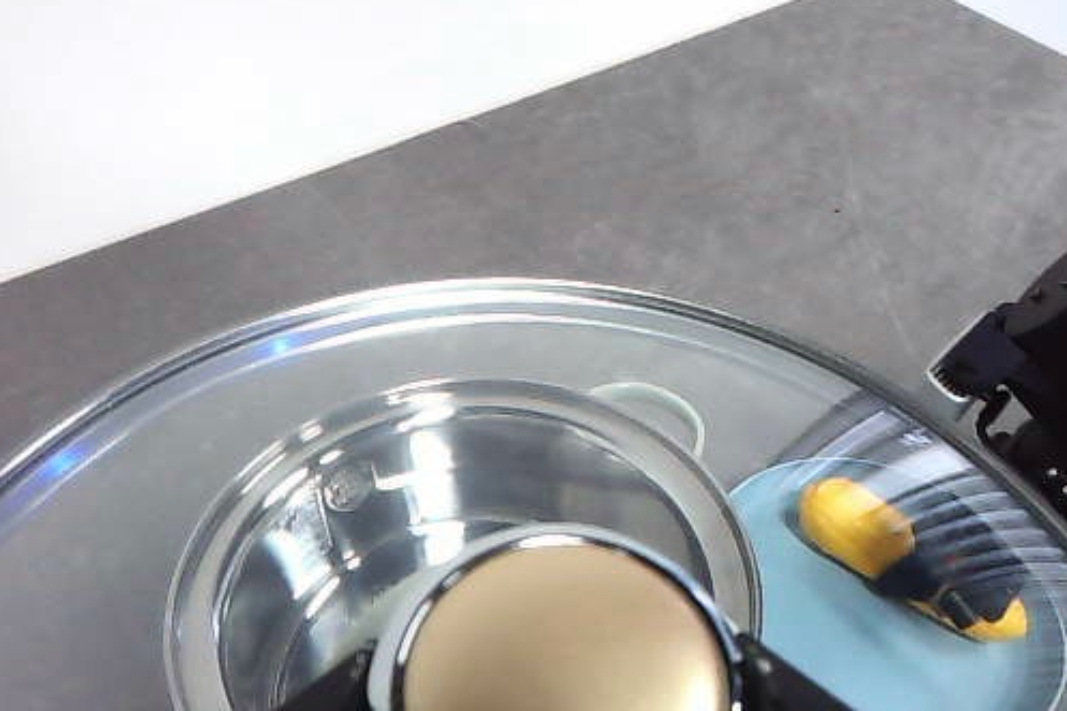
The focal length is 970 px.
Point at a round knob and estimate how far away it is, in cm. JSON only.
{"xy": [565, 686], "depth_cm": 10.4}
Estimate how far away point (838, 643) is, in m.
0.530
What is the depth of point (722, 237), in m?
0.766
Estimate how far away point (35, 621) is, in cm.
54.5
